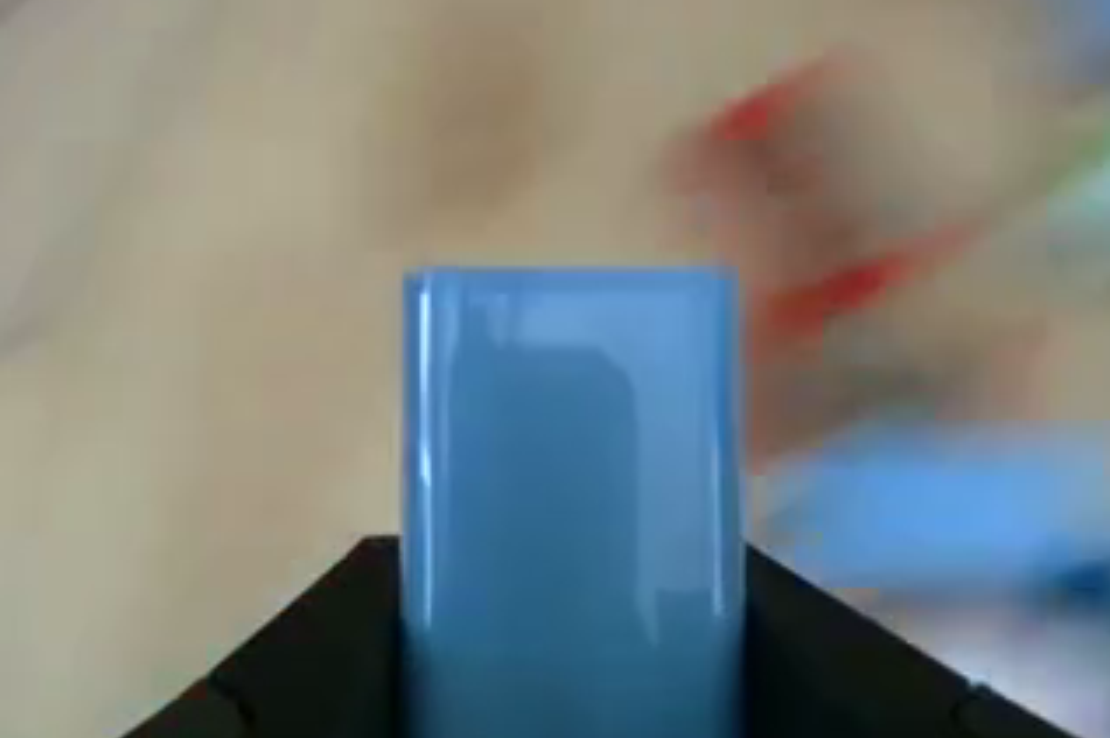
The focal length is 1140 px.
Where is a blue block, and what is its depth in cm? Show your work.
Location: (576, 424)
Edges: (404, 634), (740, 634)
Size in pixels = 740 − 404 = 336 px
True size ≈ 2.6 cm
Distance = focal length × true size / size in pixels = 1140 × 2.6 / 336 = 8.8 cm
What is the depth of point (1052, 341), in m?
0.280
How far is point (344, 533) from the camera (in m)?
0.262
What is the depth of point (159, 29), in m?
0.309
